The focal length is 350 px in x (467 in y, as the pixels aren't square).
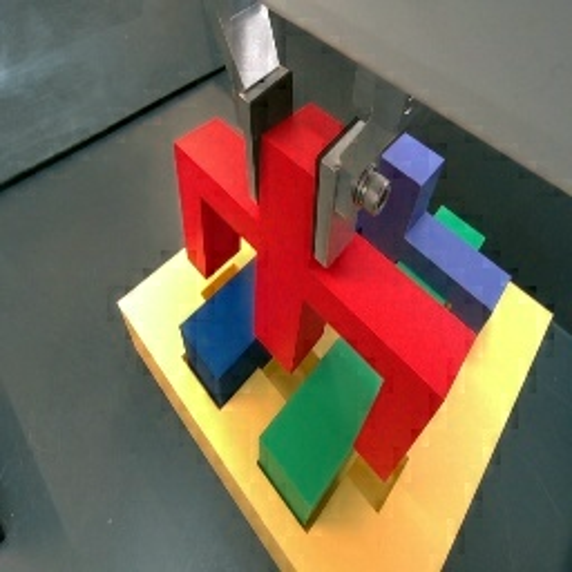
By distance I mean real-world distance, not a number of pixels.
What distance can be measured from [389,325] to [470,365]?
0.141 meters

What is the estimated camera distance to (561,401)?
288mm

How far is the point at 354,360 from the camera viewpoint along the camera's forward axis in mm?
205

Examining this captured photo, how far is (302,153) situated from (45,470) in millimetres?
249

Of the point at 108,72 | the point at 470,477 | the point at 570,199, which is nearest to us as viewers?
the point at 470,477

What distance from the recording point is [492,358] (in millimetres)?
242

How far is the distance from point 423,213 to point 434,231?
1.3cm

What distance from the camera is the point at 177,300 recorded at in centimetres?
25.2

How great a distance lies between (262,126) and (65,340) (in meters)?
0.252

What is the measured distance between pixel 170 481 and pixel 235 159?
175mm

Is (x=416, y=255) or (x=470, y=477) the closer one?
(x=470, y=477)

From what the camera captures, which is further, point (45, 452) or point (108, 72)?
point (108, 72)

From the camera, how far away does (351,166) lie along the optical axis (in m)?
0.105

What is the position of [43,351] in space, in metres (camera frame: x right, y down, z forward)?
(-0.197, 0.042, 0.288)

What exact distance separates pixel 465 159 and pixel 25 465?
423 millimetres

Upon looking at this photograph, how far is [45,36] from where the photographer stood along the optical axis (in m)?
0.395

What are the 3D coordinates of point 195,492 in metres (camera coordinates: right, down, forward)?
(-0.059, 0.109, 0.243)

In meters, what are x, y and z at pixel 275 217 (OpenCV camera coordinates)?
(-0.002, -0.021, 0.146)

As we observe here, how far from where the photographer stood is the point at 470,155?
13.37 inches

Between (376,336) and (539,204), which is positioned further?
(539,204)

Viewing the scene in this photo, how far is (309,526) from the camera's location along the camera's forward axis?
0.632 ft

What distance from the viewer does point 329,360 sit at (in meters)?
0.205

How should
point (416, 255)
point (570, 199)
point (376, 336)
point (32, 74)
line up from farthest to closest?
point (32, 74), point (570, 199), point (416, 255), point (376, 336)
